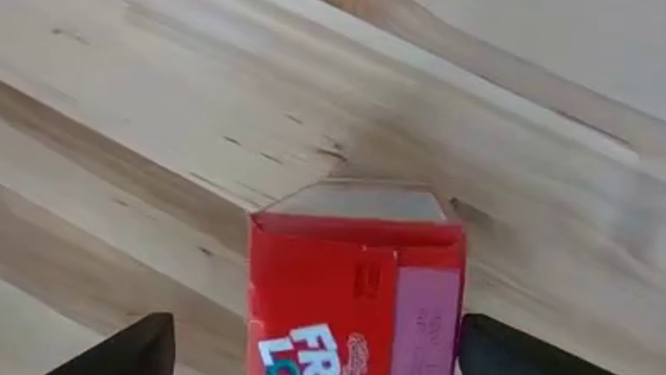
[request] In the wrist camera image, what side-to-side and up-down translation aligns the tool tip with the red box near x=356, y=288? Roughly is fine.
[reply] 1 cm right / 1 cm up
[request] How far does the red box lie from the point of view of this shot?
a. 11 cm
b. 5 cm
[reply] a
